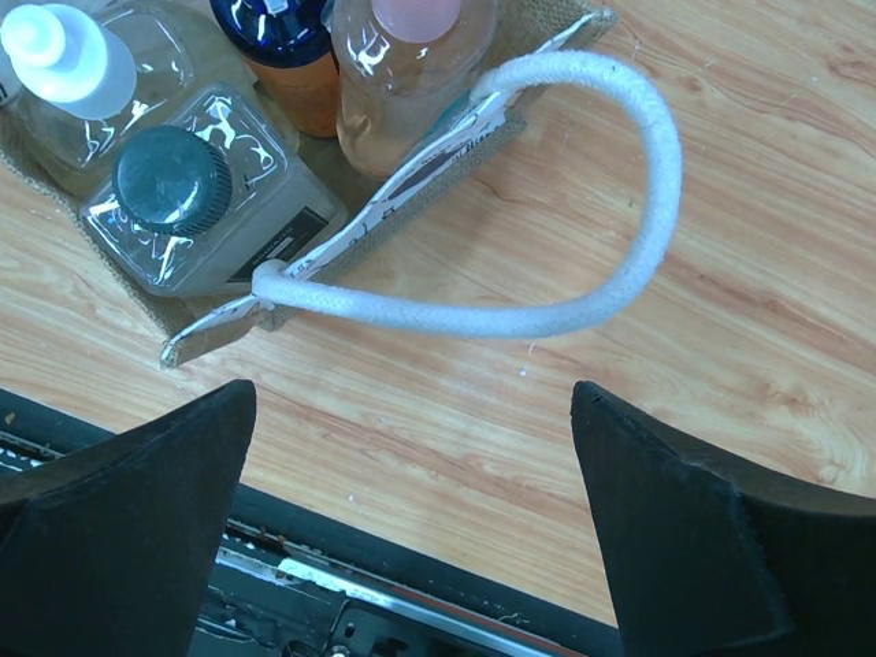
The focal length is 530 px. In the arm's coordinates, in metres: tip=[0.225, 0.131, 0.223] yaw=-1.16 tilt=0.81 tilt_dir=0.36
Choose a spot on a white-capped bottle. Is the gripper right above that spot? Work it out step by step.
White-capped bottle: pixel (65, 55)
Spot straight below the gripper: (406, 334)
Error right in the picture ≈ -0.104 m
Error up in the picture ≈ 0.100 m
Picture right, in the arm's axes = (cos(yaw), sin(yaw)) = (cos(-1.16), sin(-1.16)) = (0.399, -0.917)
Picture up, in the arm's axes = (-sin(yaw), cos(yaw)) = (0.917, 0.399)
Move = error right * picture right + error up * picture up = -0.104 * (0.399, -0.917) + 0.100 * (0.917, 0.399) = (0.050, 0.135) m
Target = tip + move = (0.225, 0.131) + (0.050, 0.135) = (0.275, 0.266) m
Length of the move = sqrt(0.050^2 + 0.135^2) = 0.144 m
Lined up (within 0.02 m)? 0.144 >= 0.02, so no
